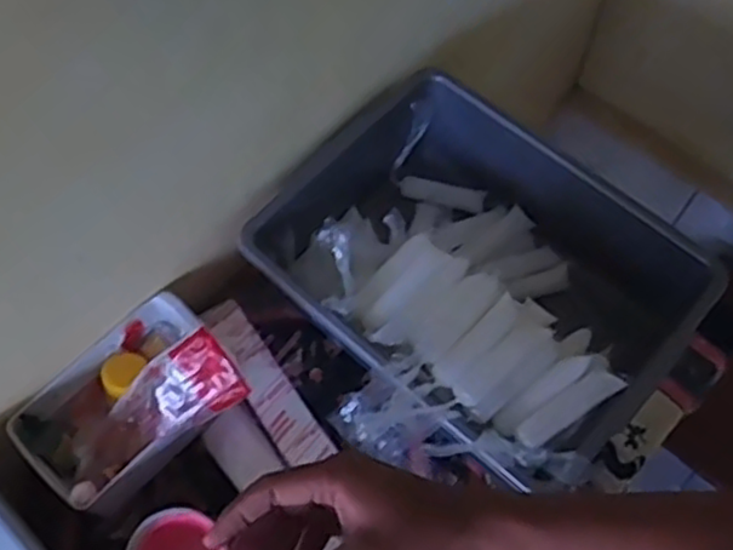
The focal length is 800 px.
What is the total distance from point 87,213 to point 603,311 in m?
0.552

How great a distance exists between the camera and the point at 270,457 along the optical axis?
77.5cm

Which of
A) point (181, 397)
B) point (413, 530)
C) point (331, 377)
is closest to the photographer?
point (413, 530)

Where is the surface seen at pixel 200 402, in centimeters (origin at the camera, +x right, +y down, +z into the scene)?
(-14.6, 11.2, 70.2)

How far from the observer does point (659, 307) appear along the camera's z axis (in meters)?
0.834

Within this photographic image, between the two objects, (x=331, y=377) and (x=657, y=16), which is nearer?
(x=331, y=377)

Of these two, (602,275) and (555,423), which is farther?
(602,275)

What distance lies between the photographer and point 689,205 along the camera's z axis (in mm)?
1285

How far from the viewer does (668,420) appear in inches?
32.42

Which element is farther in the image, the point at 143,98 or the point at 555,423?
the point at 555,423

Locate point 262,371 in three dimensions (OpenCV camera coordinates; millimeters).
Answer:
(-104, 96, 801)

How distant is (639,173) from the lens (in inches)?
51.46

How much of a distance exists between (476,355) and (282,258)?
21.8 cm

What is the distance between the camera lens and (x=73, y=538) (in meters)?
0.728

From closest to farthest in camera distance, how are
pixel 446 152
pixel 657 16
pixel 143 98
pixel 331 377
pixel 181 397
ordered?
pixel 143 98, pixel 181 397, pixel 331 377, pixel 446 152, pixel 657 16

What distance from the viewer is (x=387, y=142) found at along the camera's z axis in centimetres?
90.2

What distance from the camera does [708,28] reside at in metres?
1.208

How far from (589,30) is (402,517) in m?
1.050

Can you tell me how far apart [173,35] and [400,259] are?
298 mm

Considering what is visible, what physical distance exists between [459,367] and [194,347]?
9.14 inches

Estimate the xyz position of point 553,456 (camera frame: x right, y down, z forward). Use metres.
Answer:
(0.157, 0.153, 0.683)

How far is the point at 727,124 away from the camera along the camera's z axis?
1276 millimetres

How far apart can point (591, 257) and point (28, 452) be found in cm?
59.7
